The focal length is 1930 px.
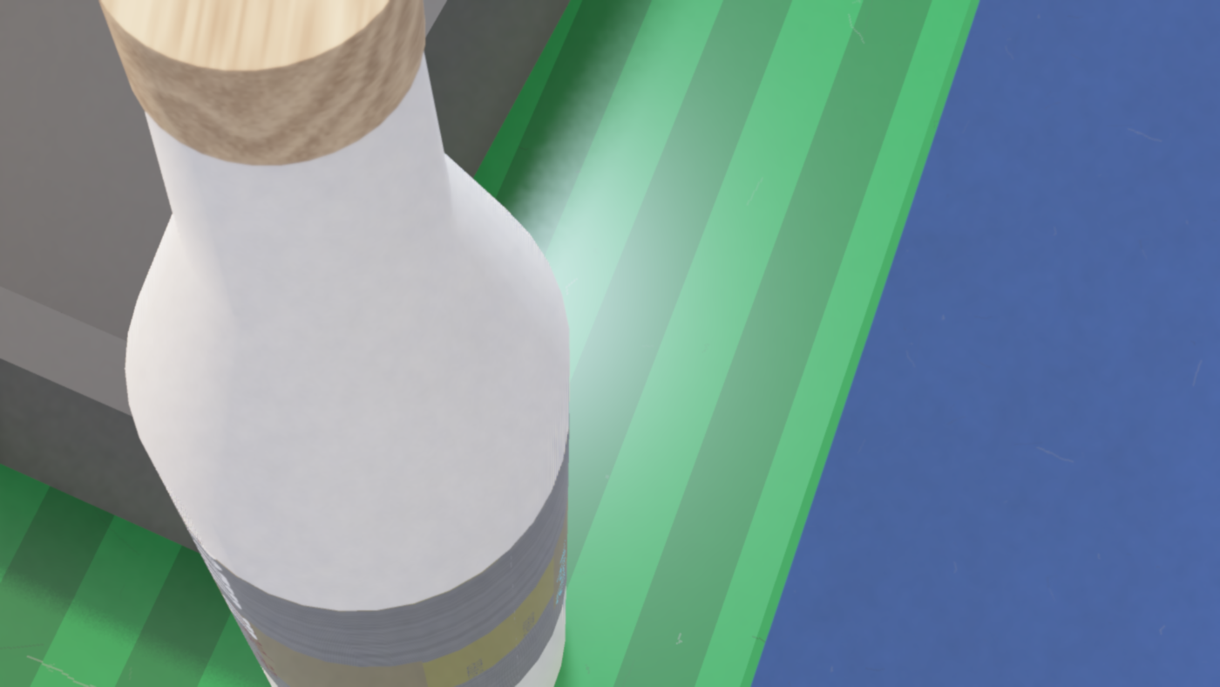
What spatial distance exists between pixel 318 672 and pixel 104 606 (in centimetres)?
9.9

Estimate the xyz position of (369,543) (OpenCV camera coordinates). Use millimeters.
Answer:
(-31, 26, 247)

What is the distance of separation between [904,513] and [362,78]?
3.675ft

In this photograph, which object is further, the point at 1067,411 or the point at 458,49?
the point at 1067,411

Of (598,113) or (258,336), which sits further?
(598,113)

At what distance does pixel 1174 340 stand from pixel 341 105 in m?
1.219

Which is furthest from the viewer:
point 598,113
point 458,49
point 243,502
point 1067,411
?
point 1067,411

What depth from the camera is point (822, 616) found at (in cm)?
123.9

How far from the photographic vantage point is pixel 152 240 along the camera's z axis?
0.418 m

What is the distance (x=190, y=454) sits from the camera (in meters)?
0.244

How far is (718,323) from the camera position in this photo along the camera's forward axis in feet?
1.368

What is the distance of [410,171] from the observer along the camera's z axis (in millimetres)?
202

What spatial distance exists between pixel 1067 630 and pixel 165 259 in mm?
1083

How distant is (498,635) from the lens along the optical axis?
0.307 m

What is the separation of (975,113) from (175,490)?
3.953 ft

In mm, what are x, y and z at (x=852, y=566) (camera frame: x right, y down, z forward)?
(158, 145, 1254)

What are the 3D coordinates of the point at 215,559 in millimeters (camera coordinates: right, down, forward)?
(-56, 30, 272)

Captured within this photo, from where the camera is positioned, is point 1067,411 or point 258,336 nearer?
point 258,336

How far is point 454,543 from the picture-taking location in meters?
0.256

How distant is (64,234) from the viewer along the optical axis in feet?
1.372

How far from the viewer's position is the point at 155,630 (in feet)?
1.265

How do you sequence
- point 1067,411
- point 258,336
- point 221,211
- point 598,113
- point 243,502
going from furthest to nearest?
point 1067,411, point 598,113, point 243,502, point 258,336, point 221,211
